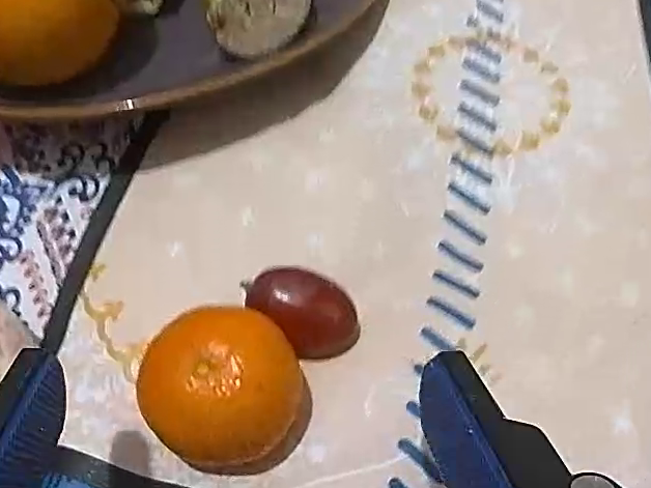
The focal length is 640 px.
<question>Grasp planning: width of the small orange seen at [219, 381]?
[A] 4 cm
[B] 2 cm</question>
<answer>[A]</answer>
<question>What is the distance between the camera and the brown plate seen at [167, 59]?
[A] 22 cm
[B] 16 cm</question>
<answer>[A]</answer>
<question>Straight-line distance, the brown plate seen at [167, 59] to the small dark red fruit seen at [317, 316]?
[A] 11 cm
[B] 17 cm</question>
<answer>[A]</answer>
